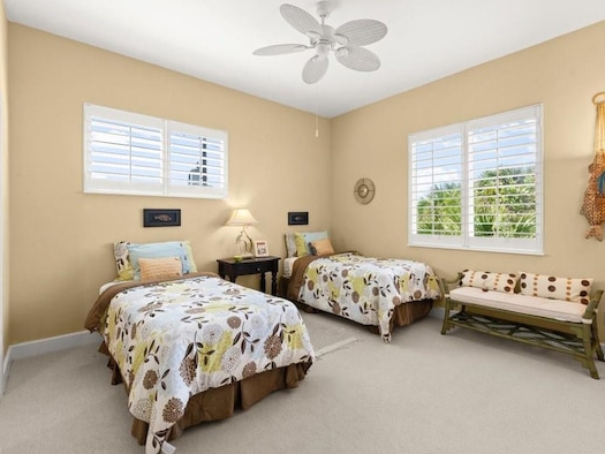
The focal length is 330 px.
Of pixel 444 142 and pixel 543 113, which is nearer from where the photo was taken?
pixel 543 113

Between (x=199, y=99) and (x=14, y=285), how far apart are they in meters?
2.81

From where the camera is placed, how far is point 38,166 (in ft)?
10.7

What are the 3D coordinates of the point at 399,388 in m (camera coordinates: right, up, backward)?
(0.75, -1.24, -2.51)

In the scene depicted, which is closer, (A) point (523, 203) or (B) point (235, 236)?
(A) point (523, 203)

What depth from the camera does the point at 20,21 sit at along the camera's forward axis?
10.2ft

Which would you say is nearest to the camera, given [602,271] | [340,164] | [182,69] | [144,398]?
[144,398]

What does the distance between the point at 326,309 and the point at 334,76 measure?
2983mm

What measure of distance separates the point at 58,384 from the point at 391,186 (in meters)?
4.33

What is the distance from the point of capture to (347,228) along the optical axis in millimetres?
5569

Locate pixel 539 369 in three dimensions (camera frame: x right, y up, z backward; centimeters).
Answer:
(206, -123, -276)

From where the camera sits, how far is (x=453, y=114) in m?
4.06

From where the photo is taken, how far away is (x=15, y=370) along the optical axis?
2.93 m

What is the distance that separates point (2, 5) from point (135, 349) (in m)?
3.05

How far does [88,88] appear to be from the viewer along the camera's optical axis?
3.51 meters

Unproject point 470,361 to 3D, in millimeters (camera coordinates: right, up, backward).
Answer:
(1550, -1229, -2959)

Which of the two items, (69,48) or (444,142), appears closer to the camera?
(69,48)

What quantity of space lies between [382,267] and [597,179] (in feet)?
7.24

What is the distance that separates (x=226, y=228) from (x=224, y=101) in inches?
68.8

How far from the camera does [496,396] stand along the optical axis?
2.36 m

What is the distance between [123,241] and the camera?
373 cm

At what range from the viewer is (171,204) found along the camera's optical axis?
4073mm

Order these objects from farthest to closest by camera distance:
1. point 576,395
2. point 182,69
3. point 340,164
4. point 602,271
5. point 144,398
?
point 340,164, point 182,69, point 602,271, point 576,395, point 144,398
